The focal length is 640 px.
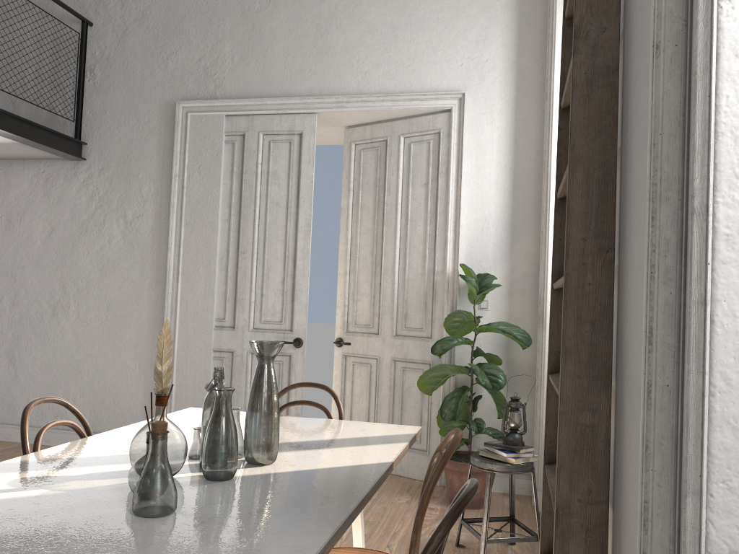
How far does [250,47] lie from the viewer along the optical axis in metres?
5.23

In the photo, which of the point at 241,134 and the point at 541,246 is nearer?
the point at 541,246

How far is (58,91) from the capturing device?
5.61 meters

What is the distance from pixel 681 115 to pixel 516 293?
13.0 ft

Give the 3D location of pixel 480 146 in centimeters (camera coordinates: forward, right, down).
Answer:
(478, 83, -102)

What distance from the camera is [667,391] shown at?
79 centimetres

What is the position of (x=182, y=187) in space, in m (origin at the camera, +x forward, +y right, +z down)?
(5.29, -1.54, -0.78)

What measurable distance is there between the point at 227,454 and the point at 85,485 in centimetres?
37

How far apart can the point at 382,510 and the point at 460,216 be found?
6.99 feet

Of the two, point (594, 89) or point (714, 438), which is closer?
point (714, 438)

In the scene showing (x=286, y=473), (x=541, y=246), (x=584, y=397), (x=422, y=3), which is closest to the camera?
(x=584, y=397)

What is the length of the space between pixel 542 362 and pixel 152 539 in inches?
132

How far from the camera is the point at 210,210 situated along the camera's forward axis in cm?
524

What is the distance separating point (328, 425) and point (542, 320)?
2145mm

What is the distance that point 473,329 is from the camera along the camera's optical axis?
4308mm

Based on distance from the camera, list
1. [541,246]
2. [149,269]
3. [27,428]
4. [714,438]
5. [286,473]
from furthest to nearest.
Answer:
[149,269]
[541,246]
[27,428]
[286,473]
[714,438]

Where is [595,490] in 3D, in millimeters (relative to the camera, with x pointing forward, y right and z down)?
(1299, 459, 423)

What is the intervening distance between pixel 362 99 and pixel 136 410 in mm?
3124

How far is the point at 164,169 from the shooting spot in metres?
5.35

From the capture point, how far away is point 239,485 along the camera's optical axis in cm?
176

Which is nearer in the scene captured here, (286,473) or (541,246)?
(286,473)

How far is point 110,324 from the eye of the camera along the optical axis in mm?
5388

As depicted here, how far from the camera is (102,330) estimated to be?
540 centimetres
